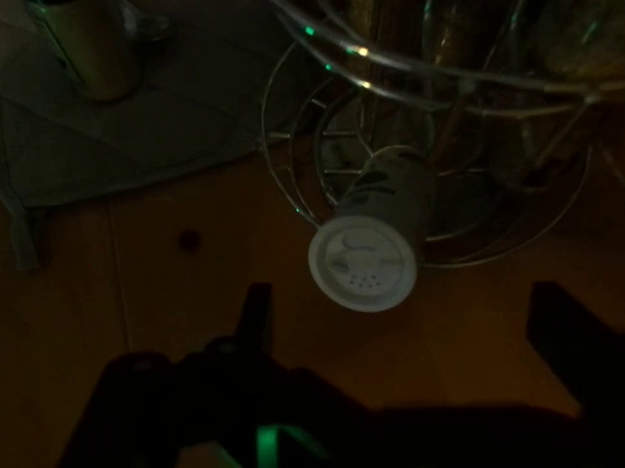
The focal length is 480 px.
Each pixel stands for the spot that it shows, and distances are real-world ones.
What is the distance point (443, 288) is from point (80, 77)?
0.247m

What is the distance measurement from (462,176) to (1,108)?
29.2 centimetres

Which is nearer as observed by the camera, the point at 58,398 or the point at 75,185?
the point at 58,398

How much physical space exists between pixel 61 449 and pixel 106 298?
0.077 metres

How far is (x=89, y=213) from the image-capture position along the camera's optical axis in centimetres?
28.5

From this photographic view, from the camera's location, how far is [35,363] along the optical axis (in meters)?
0.249

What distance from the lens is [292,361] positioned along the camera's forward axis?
24.8 centimetres

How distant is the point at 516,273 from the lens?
264 mm

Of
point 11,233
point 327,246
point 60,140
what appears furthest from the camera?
point 60,140

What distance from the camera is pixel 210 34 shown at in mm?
334

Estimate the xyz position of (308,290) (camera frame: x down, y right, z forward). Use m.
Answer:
(0.031, -0.002, 0.263)

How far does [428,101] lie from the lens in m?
0.141

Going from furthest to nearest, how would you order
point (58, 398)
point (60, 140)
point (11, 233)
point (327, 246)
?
1. point (60, 140)
2. point (11, 233)
3. point (58, 398)
4. point (327, 246)

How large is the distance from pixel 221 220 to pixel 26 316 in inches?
4.59

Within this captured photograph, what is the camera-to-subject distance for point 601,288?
0.259 m

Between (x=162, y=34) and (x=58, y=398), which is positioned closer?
(x=58, y=398)

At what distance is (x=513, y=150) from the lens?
0.227 metres

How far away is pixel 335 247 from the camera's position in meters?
0.181

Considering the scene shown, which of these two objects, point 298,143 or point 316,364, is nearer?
point 316,364

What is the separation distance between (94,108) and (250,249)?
0.142m

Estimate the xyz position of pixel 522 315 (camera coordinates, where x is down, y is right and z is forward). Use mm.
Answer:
(44, 112, 254)

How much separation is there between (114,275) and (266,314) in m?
0.167

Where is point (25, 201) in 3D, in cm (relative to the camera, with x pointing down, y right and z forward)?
(-1.9, -16.7, 27.9)
